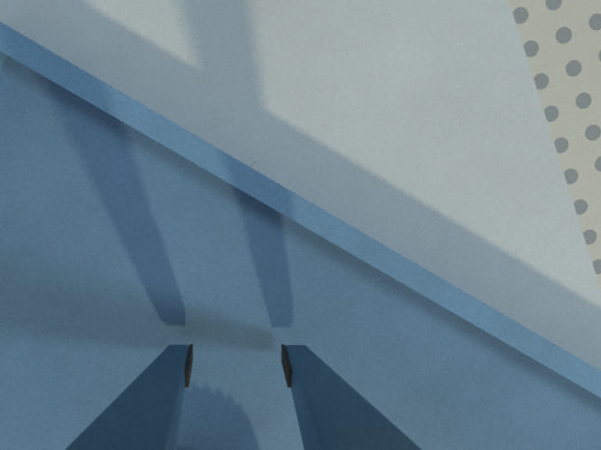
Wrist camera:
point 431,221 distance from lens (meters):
0.15
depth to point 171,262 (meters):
0.15
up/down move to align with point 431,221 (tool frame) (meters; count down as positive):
-0.04
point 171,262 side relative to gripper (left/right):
left
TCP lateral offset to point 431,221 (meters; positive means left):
-0.06
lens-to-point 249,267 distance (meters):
0.15
